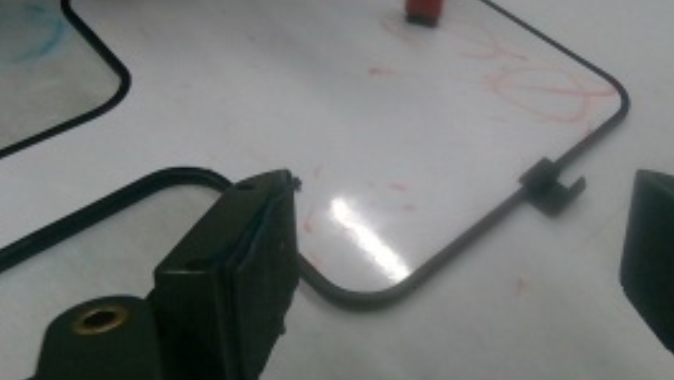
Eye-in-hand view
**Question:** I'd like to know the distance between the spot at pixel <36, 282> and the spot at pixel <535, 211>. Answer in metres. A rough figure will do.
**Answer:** 0.15

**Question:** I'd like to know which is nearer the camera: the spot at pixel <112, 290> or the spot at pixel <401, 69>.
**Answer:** spot at pixel <112, 290>

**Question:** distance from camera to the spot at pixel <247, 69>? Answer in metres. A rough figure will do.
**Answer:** 0.22

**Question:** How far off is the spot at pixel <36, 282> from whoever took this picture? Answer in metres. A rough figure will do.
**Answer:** 0.17

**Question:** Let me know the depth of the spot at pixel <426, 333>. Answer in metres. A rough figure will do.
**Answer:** 0.16

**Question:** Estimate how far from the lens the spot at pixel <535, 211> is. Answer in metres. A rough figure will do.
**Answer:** 0.18

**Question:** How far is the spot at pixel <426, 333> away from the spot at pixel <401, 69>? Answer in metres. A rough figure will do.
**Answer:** 0.11

